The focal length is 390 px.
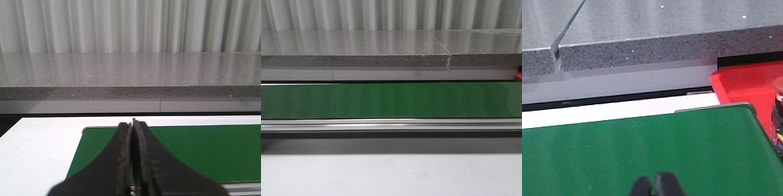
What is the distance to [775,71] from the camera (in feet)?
1.795

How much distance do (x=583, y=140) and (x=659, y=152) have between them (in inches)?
2.94

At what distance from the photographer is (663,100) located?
1.840 ft

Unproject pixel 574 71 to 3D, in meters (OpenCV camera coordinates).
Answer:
(-0.109, -0.037, 0.545)

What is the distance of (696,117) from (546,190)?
0.152 meters

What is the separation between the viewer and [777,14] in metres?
0.553

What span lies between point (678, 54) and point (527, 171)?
27.6 centimetres

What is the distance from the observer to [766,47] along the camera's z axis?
525mm

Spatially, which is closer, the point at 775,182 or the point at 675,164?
the point at 775,182

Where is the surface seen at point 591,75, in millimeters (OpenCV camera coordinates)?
(-86, -32, 551)

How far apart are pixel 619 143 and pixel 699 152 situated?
7.2 cm

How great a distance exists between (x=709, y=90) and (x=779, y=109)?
173 mm

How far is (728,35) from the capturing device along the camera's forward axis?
0.517 m

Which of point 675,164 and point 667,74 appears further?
point 667,74

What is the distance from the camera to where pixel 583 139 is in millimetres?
356

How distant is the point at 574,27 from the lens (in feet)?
1.941

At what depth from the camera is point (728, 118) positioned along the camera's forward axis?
363mm

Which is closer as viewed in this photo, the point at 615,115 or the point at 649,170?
the point at 649,170

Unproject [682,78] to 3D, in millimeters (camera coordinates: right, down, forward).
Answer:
(44, -28, 561)

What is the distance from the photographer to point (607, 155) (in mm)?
330

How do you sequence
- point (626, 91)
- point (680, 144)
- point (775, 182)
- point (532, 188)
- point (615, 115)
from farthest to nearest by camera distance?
point (626, 91) > point (615, 115) > point (680, 144) > point (532, 188) > point (775, 182)

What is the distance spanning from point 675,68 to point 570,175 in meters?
0.279

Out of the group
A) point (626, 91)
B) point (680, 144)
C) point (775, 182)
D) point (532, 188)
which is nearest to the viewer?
point (775, 182)
